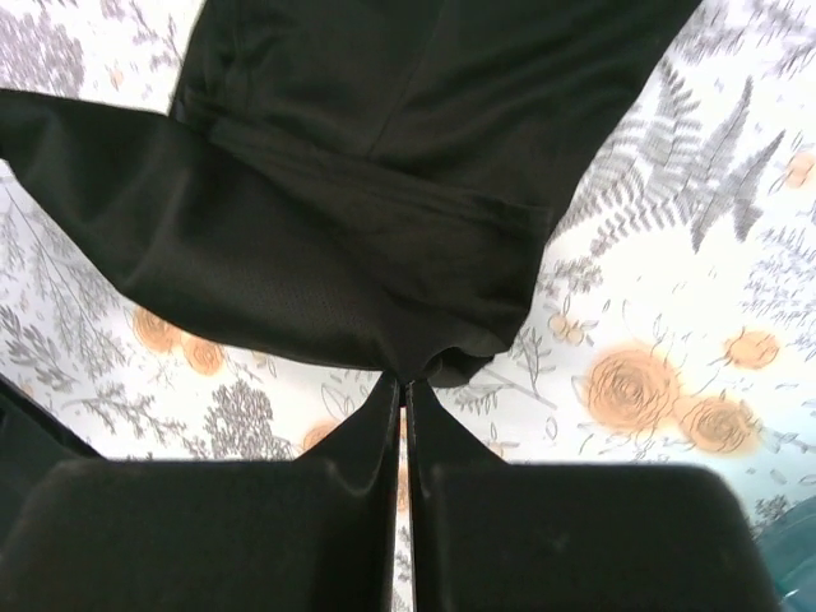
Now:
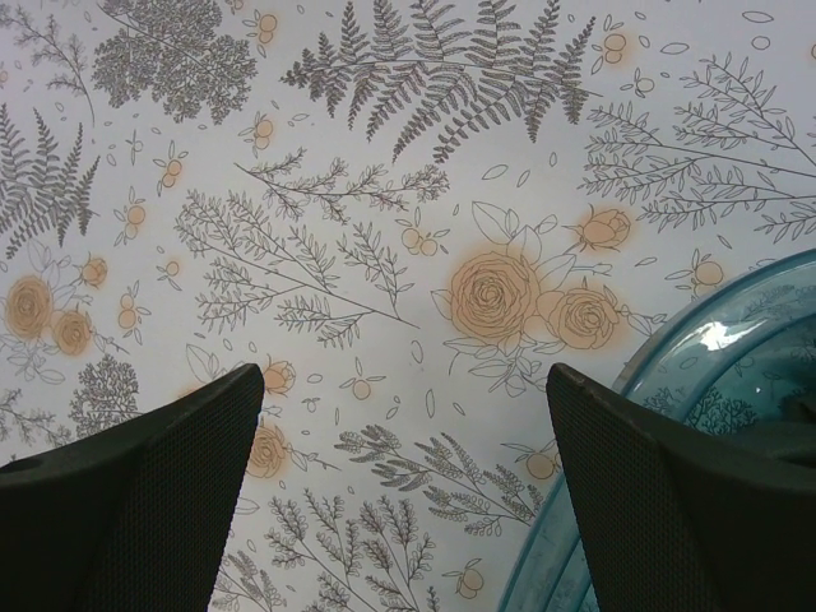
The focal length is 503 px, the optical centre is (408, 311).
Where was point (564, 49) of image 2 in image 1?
[744, 161]
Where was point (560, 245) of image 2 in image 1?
[705, 356]
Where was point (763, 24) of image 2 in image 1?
out of view
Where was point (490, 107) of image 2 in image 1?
[655, 209]
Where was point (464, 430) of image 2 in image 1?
hidden
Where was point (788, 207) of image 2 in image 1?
out of view
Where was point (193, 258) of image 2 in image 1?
hidden
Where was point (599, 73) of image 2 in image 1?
[777, 193]
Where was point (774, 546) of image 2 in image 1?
on the gripper
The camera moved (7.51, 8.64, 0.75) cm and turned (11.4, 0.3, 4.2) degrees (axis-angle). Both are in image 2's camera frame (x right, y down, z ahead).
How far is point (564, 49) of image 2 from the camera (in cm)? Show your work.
Match in image 1: (744, 161)
Lens distortion: small
Corrected for the turn = (744, 161) rotated by (-11.4, -0.3, -4.2) degrees = (718, 243)
Shift in y = 243 − 49 = 194 px
Pixels from centre = 243 − 311 = -68 px
Depth = (focal length × move down − pixels from centre × move ahead) ÷ shift = (503 × 8.64 − (-68) × 0.75) ÷ 194 = (4345.92 − (-51)) ÷ 194 = 4396.92 ÷ 194 = 22.7 cm
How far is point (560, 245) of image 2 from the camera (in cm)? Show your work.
Match in image 1: (705, 356)
Lens distortion: small
Corrected for the turn = (705, 356) rotated by (-11.4, -0.3, -4.2) degrees = (718, 437)
Shift in y = 437 − 245 = 192 px
Pixels from centre = 437 − 311 = 126 px
Depth = (focal length × move down − pixels from centre × move ahead) ÷ shift = (503 × 8.64 − 126 × 0.75) ÷ 192 = (4345.92 − 94.5) ÷ 192 = 4251.42 ÷ 192 = 22.1 cm
